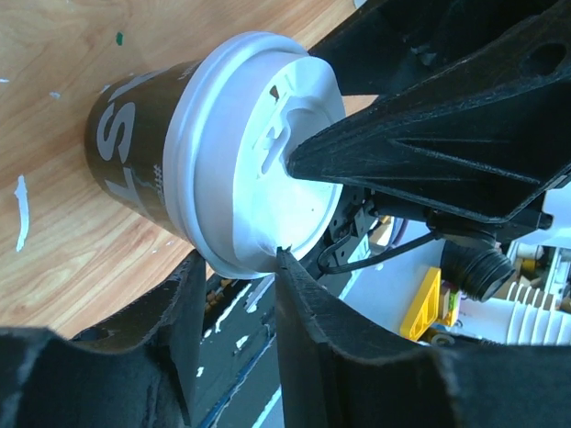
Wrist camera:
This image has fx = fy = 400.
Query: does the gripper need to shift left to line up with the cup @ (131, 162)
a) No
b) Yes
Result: b
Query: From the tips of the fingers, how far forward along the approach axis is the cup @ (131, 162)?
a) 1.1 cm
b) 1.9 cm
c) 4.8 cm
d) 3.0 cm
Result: d
